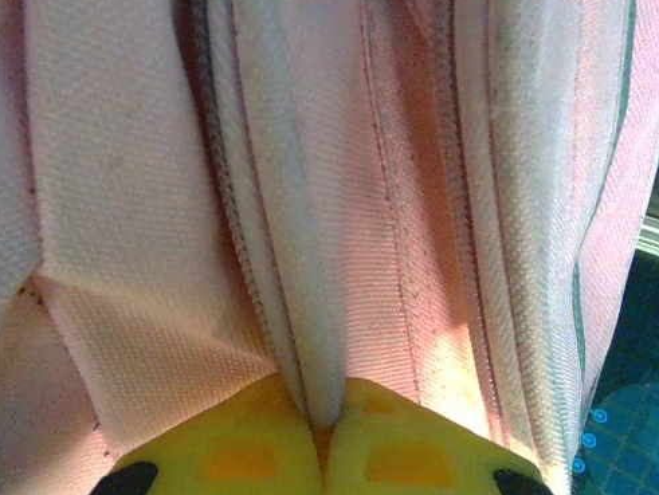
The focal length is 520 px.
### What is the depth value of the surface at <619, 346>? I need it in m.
0.766 m

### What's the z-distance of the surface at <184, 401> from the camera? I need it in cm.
8.1 cm

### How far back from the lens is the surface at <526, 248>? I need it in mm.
85 mm

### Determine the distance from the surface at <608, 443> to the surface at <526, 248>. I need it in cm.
77.7 cm

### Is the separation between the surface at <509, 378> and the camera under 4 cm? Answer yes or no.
No

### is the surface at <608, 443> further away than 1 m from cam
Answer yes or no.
No

